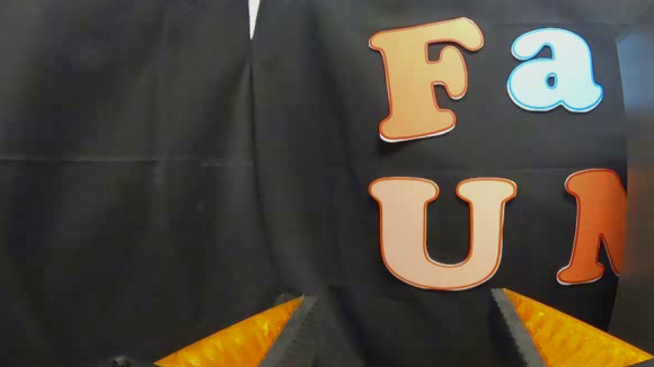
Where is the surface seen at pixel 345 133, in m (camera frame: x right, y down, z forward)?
(0.044, -0.137, 0.867)

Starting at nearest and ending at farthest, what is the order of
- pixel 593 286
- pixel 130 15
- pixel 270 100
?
1. pixel 130 15
2. pixel 593 286
3. pixel 270 100

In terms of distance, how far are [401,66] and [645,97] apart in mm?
550

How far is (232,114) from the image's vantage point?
83.3 cm

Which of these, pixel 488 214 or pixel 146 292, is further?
pixel 488 214

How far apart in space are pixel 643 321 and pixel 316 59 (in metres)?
0.989

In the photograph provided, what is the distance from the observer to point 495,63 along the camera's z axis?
2.358 ft

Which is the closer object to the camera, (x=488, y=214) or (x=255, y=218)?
(x=488, y=214)

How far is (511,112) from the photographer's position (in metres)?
0.713

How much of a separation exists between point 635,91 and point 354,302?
85.3cm

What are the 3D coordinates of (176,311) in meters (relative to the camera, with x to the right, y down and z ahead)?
(-0.289, 0.275, 0.598)

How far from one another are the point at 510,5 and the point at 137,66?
84.1 centimetres

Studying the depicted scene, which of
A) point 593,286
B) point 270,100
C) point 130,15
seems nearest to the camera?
point 130,15

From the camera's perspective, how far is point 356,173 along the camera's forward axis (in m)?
0.866

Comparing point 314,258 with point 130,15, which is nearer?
point 130,15

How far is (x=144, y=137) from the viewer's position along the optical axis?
1.889 feet

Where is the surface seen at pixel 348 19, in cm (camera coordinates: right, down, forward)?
(4.3, -47.8, 84.4)

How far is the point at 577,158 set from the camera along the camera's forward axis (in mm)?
652

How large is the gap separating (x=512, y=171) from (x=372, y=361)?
722 mm

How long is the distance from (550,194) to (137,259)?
0.828 m

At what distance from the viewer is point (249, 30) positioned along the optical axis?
907mm

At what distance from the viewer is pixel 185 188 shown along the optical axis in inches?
26.41

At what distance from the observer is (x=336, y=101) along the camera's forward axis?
873mm
